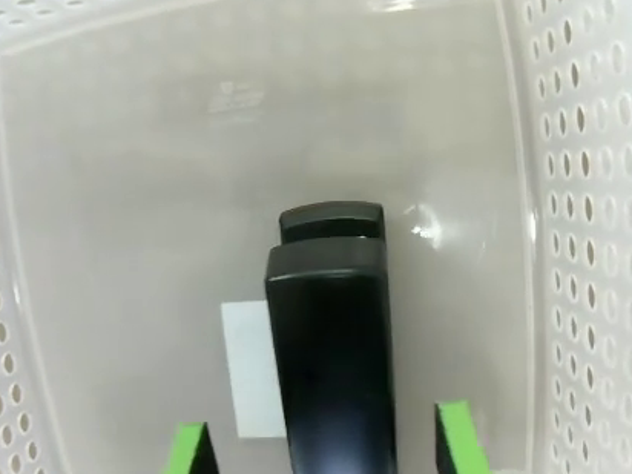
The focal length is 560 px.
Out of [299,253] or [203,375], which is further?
[203,375]

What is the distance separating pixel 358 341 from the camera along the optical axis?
12.7cm

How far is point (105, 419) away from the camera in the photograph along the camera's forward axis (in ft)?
0.63

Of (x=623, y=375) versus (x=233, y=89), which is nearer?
(x=623, y=375)

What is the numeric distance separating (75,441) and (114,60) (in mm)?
144

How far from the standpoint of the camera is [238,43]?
17.3cm

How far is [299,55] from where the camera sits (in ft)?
0.57

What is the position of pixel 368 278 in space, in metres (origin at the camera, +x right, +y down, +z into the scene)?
(0.012, 0.009, 0.122)

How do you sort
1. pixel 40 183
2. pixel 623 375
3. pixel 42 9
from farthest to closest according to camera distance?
pixel 40 183, pixel 42 9, pixel 623 375

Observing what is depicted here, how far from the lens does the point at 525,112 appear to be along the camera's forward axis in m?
0.17

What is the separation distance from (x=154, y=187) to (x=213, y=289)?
0.04m

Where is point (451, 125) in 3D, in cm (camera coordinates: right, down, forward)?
(4.3, -3.6, 17.2)

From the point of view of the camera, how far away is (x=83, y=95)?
178 mm

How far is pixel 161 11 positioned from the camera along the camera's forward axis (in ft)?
0.57

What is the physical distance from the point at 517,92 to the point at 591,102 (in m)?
0.04

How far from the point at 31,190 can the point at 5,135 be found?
0.94 inches

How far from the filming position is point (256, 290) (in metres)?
0.18

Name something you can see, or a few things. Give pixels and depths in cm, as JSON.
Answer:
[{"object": "stapler", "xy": [329, 399], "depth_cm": 13.2}]
